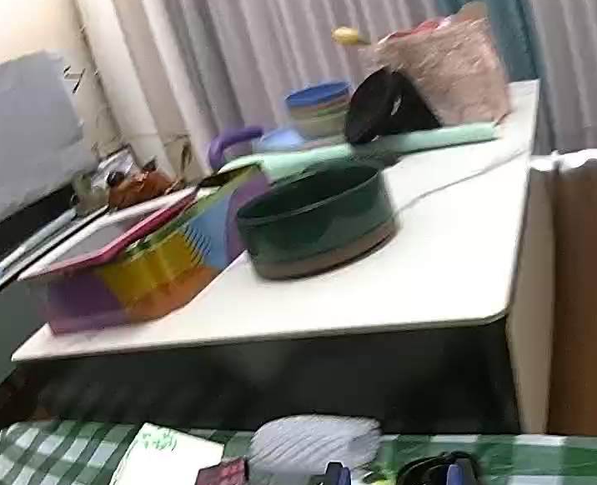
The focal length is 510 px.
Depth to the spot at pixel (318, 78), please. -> Approx. 210.6 cm.
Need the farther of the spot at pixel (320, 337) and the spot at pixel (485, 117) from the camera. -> The spot at pixel (485, 117).
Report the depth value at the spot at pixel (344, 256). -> Approx. 42.2 cm.
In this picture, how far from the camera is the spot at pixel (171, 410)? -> Approx. 45.9 cm.
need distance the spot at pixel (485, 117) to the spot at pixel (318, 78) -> Approx. 143.2 cm.
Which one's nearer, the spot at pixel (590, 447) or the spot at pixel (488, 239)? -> The spot at pixel (590, 447).
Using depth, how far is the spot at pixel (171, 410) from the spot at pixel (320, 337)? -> Approx. 20.3 cm.
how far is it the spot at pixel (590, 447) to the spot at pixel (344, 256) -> Approx. 24.2 cm.
